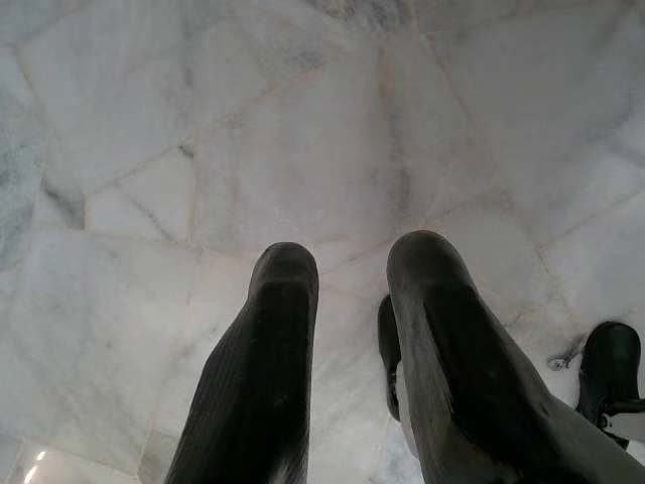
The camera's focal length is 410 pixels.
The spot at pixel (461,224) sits 64.5 cm from the camera.
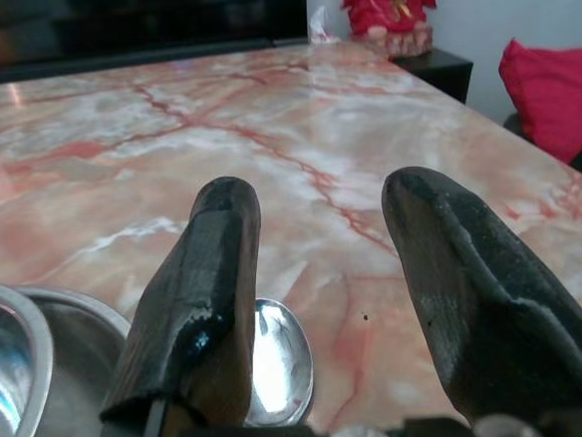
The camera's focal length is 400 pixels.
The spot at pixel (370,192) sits 30.1 cm from the camera.
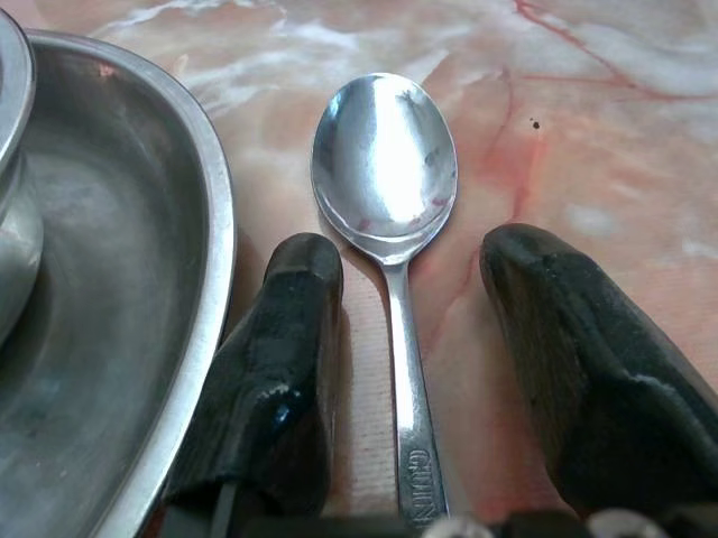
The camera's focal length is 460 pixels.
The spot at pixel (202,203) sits 9.5 cm from the camera.
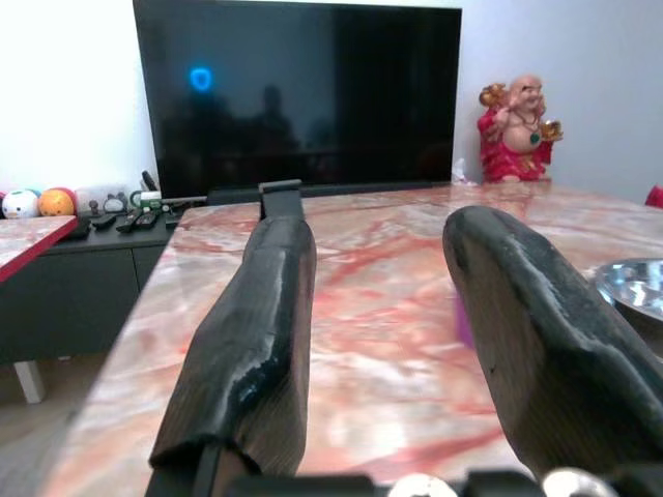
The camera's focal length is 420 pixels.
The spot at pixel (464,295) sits 9.6 cm from the camera.
